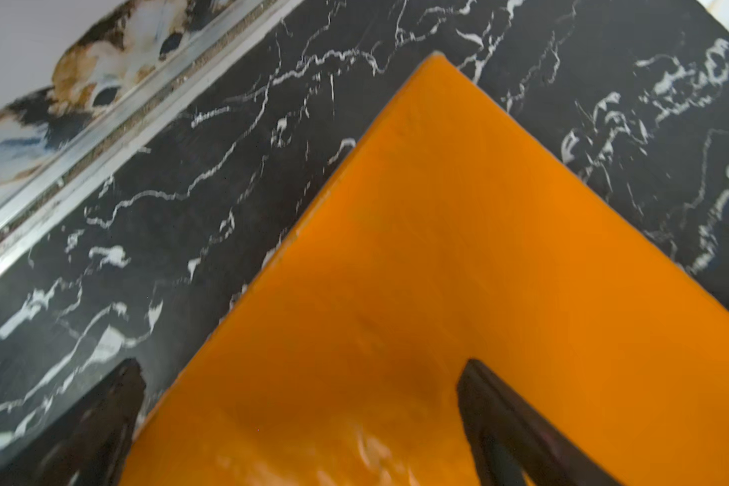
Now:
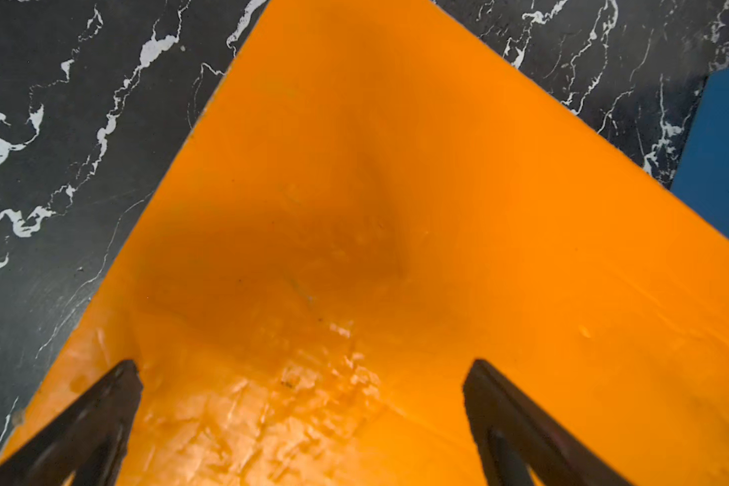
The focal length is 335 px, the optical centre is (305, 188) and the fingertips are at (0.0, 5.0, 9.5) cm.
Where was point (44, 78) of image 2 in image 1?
[170, 274]
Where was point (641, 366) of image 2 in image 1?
out of view
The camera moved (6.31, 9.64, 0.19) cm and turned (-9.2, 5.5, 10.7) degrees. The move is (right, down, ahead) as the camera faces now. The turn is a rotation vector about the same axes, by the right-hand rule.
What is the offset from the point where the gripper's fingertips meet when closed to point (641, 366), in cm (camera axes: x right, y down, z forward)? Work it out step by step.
Match in image 1: out of view, so can't triangulate
Estimated depth: about 15.0 cm
Right of the camera: about 15.1 cm
Down from the camera: about 7.5 cm
Offset = (right, down, depth) - fingertips = (15.1, 7.5, 15.0) - (0.0, 5.0, 9.5) = (15.1, 2.5, 5.5) cm
Between the fingers? no
